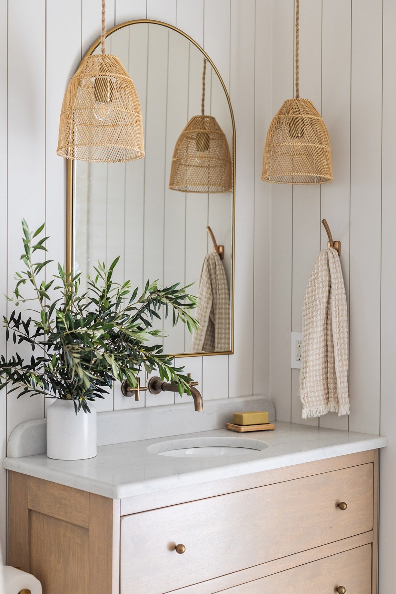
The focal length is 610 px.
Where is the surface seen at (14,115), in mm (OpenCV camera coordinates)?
(-480, -475, 1584)

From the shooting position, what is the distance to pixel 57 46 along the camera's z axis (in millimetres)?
1673

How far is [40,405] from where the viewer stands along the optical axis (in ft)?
5.29

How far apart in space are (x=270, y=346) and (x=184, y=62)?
1.03m

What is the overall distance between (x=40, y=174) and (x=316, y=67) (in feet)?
3.46

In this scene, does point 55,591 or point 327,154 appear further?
point 327,154

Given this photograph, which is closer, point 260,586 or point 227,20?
point 260,586

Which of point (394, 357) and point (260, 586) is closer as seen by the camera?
point (260, 586)

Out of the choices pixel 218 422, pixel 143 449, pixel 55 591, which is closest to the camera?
pixel 55 591

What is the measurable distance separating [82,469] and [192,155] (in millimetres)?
1072

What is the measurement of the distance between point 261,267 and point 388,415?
2.26ft

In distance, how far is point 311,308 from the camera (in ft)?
6.51

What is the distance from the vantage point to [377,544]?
186cm

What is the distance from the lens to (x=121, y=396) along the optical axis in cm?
179

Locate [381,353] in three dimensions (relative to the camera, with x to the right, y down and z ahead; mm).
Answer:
(568, 175, 1877)

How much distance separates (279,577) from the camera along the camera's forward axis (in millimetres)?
1561

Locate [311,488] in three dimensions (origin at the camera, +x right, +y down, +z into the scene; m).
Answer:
(0.31, 0.52, 1.65)

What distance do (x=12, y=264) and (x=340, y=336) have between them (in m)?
1.03

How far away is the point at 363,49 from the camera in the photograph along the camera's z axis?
1.95 m

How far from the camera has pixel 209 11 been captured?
2.06 metres

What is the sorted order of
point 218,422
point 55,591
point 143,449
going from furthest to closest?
point 218,422, point 143,449, point 55,591

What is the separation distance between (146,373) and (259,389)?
0.53m

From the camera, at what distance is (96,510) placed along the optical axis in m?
1.29
